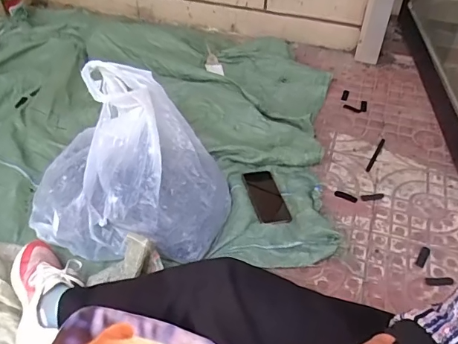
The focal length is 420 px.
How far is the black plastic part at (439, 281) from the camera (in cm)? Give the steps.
Endpoints: (424, 282), (454, 281)
True size ≈ 6.2 cm
Apparent size = √((454 - 424)² + (282 - 281)²) = 30 px
Distance = focal length × true size / apparent size = 420 × 6.2 / 30 = 86.8 cm
